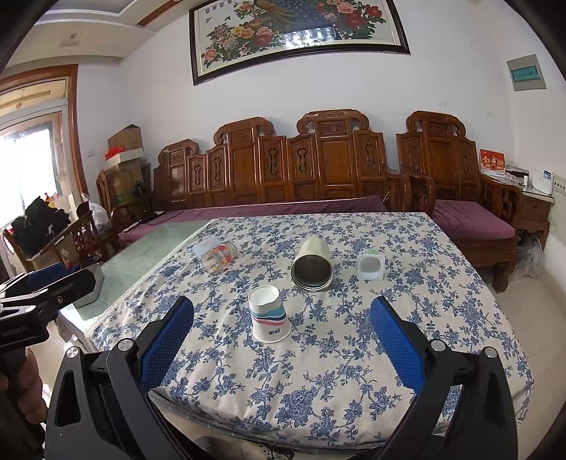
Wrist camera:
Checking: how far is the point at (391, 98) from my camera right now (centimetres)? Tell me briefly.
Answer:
Estimated at 119.8 cm.
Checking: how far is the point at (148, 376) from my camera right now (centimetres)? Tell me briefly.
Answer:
Estimated at 6.0 cm.
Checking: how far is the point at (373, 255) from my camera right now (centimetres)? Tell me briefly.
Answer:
Estimated at 45.3 cm.
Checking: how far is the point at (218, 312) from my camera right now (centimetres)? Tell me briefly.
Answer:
Estimated at 44.1 cm.
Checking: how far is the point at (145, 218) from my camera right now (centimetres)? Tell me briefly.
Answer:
Estimated at 169.8 cm.
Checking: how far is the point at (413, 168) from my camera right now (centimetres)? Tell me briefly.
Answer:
Estimated at 128.2 cm.
